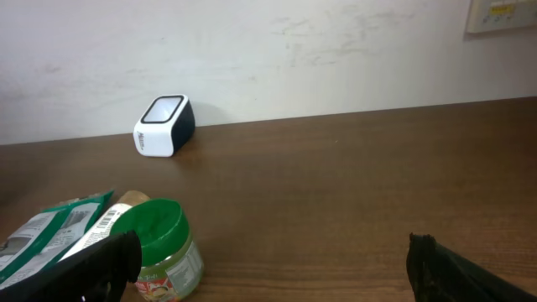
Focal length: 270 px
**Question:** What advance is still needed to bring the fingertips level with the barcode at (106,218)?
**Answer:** Still 18.6 centimetres.

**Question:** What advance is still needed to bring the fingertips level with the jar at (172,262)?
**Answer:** Still 10.6 centimetres.

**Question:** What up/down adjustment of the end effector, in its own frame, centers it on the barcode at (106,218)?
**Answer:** It's 13.7 centimetres down in the gripper's frame.

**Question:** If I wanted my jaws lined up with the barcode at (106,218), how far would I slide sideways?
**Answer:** It comes to 19.1 centimetres to the left.

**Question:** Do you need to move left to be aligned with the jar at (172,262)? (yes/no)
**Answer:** yes

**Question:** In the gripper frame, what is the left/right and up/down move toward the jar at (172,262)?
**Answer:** Go 8.4 centimetres to the left and 12.1 centimetres down.

